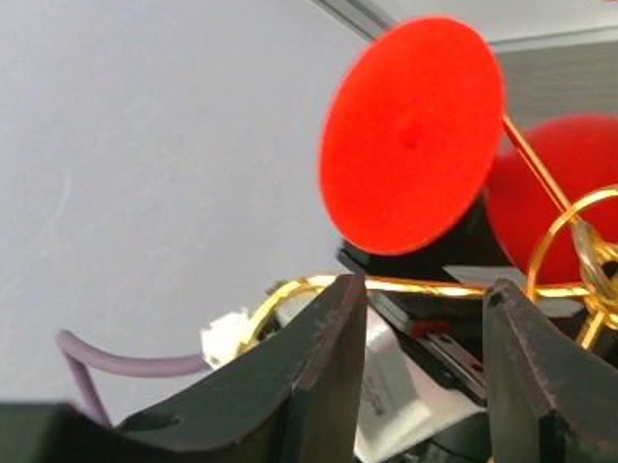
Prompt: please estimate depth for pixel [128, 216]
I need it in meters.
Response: 0.671 meters

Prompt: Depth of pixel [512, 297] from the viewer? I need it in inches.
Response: 4.8 inches

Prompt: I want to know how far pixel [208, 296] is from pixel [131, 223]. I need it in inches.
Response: 4.3 inches

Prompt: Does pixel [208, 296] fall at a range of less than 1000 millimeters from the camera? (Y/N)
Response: Y

